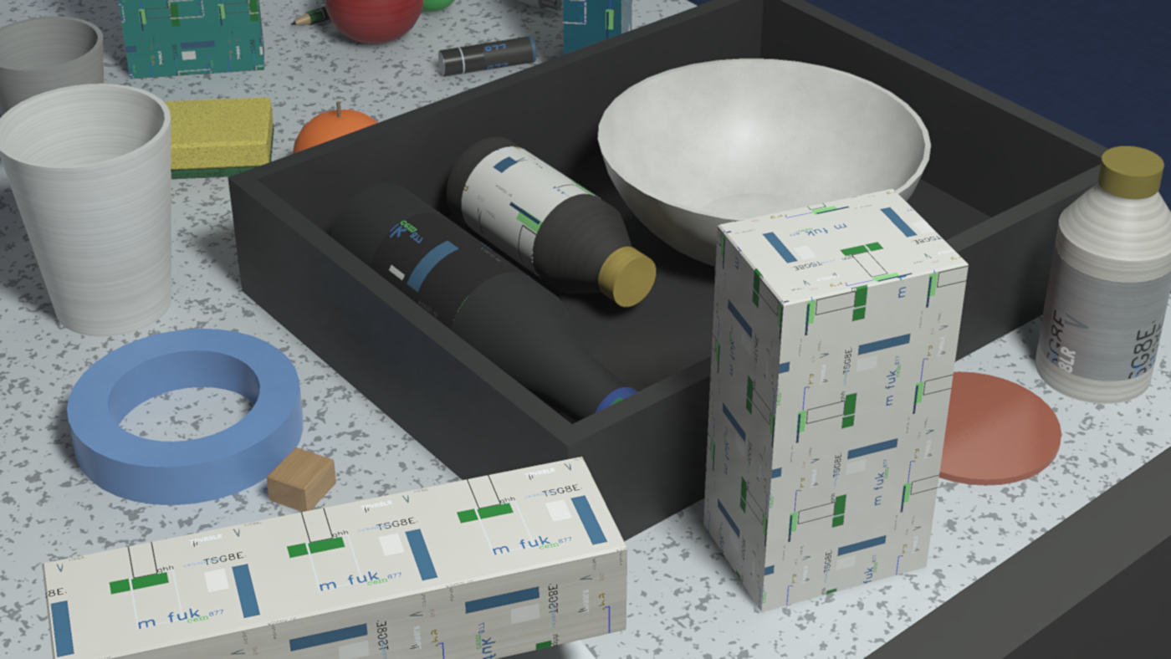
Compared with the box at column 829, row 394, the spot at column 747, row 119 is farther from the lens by 364 millimeters.
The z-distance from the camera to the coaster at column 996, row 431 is 969 millimeters.
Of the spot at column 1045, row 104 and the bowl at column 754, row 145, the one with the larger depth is the spot at column 1045, row 104.
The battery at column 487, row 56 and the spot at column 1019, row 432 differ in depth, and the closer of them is the spot at column 1019, row 432.
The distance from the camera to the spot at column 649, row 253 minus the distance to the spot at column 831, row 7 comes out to -1656 millimeters.
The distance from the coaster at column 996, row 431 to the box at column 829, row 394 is 197 millimeters.
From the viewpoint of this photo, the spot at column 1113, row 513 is 458 millimeters away.
